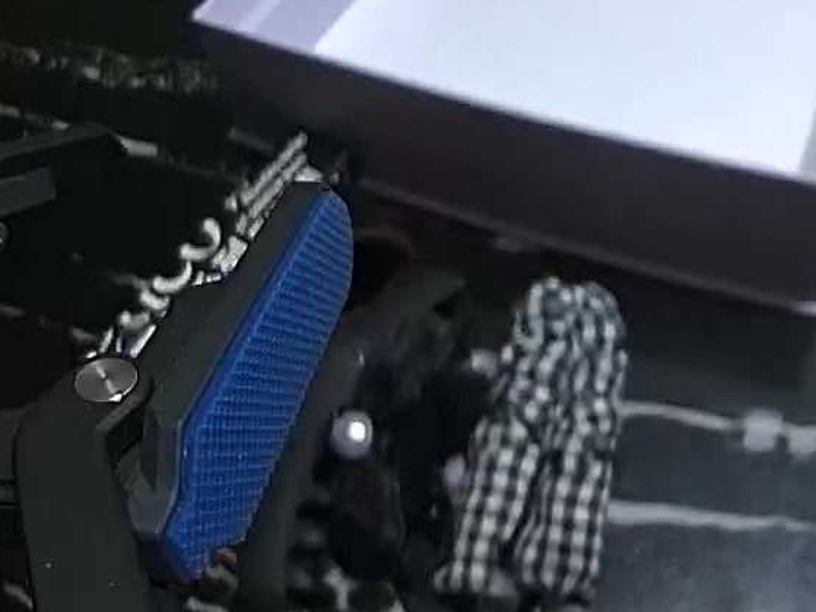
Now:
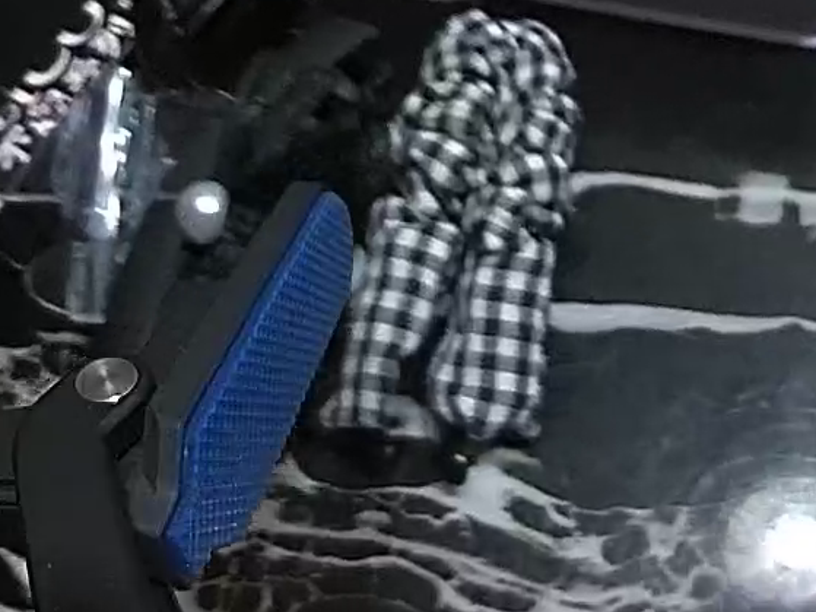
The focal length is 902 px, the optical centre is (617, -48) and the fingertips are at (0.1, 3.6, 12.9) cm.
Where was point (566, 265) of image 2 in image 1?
[617, 477]
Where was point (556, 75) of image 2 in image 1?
[613, 334]
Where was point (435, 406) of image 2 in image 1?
[521, 575]
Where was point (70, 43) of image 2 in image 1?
[193, 257]
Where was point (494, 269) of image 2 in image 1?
[570, 483]
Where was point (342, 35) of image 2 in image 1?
[437, 285]
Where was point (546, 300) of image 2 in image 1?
[606, 504]
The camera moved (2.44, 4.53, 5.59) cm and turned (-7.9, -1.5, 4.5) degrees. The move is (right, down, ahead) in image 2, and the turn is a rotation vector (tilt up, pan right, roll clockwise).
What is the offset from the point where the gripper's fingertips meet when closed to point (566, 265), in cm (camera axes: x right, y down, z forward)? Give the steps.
Same point in image 1: (617, 477)
Lens distortion: noticeable, but triangulation still works here
Corrected for the turn = (617, 477) rotated by (7.9, 1.5, -4.5) degrees = (674, 320)
Parallax in x = 674 − 566 = 108 px
Pixels from centre = 674 − 617 = 57 px
Depth = (focal length × move right − pixels from centre × move ahead) / parallax = (902 × 2.44 − 57 × 5.59) / 108 = (2200.88 − 318.63) / 108 = 1882.25 / 108 = 17.4 cm
Right of the camera ≈ -1.0 cm
Down from the camera ≈ 6.3 cm
From the fingertips = (right, down, depth) − fingertips = (-1.0, 6.3, 17.4) − (0.1, 3.6, 12.9) = (-1.1, 2.7, 4.5) cm
If I closed now, would that point be between the fingertips? no
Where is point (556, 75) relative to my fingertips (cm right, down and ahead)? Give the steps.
Same point in image 1: (613, 334)
Lens distortion: too large to triangulate
Estimated depth ≈ 18.6 cm
Right of the camera = (x − centre x) × depth / focal length = (556 − 617) × 18.6 / 902 = -1.3 cm
Down from the camera = (y − centre y) × depth / focal length = (75 − (-48)) × 18.6 / 902 = 2.5 cm
From the fingertips = (right, down, depth) − fingertips = (-1.3, 2.5, 18.6) − (0.1, 3.6, 12.9) = (-1.4, -1.1, 5.7) cm
If I closed now, would that point be between the fingertips? no
